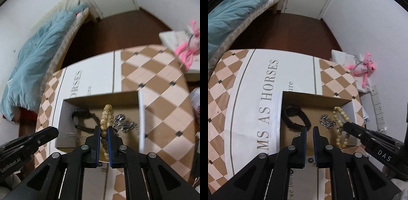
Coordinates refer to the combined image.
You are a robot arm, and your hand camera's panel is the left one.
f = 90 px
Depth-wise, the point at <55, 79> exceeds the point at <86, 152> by 34.2 cm.
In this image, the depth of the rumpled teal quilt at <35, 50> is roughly 51.6 cm.
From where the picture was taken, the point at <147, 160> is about 5.9 cm away.
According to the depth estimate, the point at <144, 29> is 92.1 cm from the camera.
